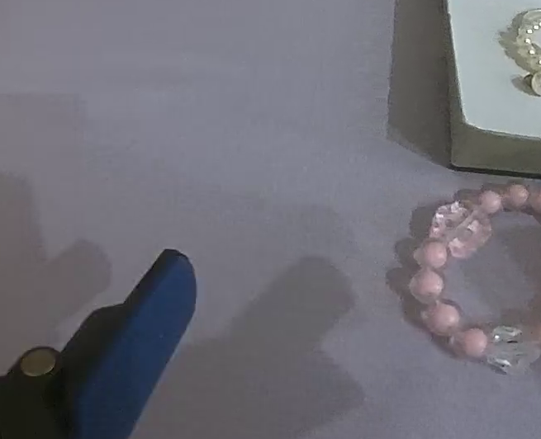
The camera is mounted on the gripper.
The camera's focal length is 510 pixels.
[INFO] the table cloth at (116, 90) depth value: 254 millimetres
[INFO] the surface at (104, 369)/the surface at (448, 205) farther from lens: the surface at (448, 205)
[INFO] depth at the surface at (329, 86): 249 millimetres
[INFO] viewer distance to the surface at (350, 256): 192 millimetres
